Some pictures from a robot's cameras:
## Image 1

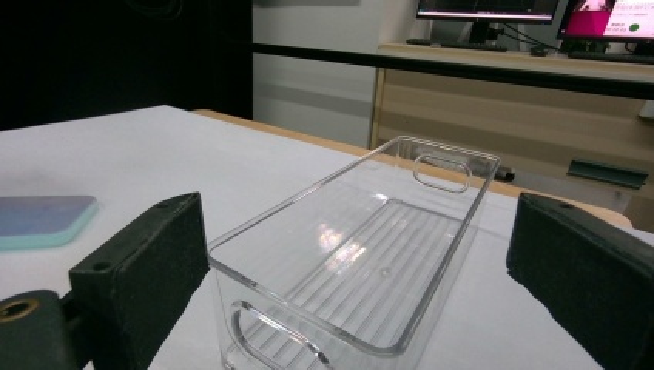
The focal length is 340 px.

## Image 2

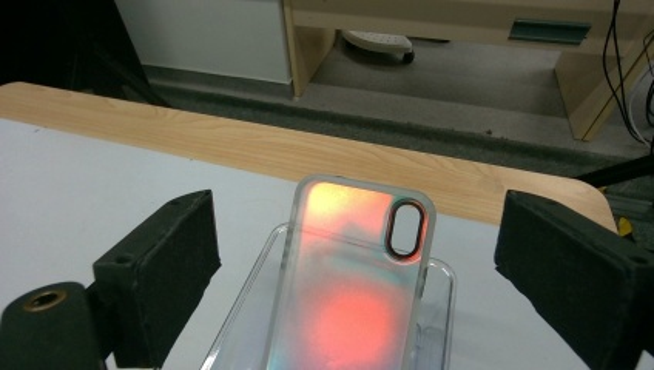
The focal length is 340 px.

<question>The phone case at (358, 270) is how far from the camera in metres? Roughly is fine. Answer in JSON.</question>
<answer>{"value_m": 0.17}</answer>
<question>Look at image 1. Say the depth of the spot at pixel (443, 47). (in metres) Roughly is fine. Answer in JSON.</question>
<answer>{"value_m": 1.41}</answer>
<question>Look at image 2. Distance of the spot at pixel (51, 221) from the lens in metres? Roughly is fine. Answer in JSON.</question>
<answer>{"value_m": 0.29}</answer>
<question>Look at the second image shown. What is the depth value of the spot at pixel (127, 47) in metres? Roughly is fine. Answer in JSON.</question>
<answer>{"value_m": 1.28}</answer>
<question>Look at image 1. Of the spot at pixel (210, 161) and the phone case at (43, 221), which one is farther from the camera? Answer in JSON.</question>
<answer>{"value": "spot at pixel (210, 161)"}</answer>
